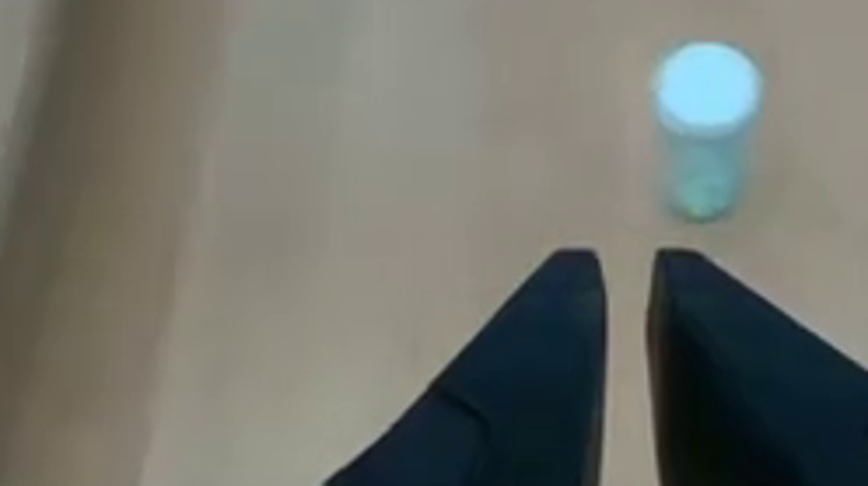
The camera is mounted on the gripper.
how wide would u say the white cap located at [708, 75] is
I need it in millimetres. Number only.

28

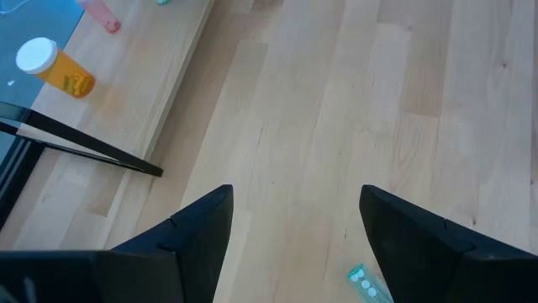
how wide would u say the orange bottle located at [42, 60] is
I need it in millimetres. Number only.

40

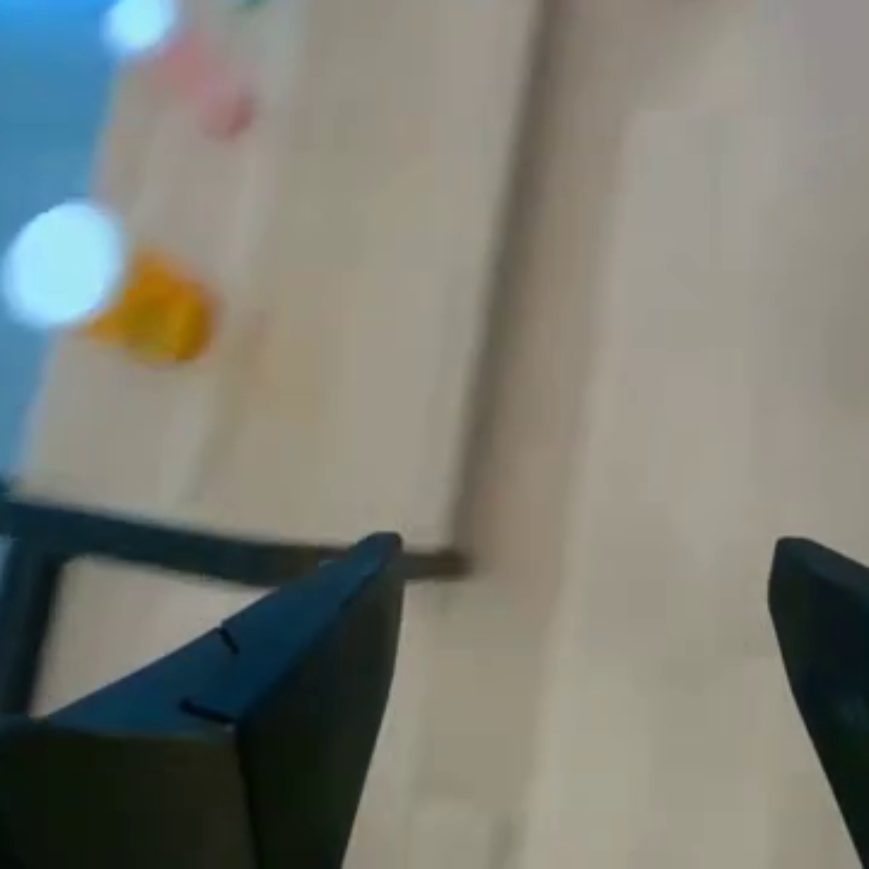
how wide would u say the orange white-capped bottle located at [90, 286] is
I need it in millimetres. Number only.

40

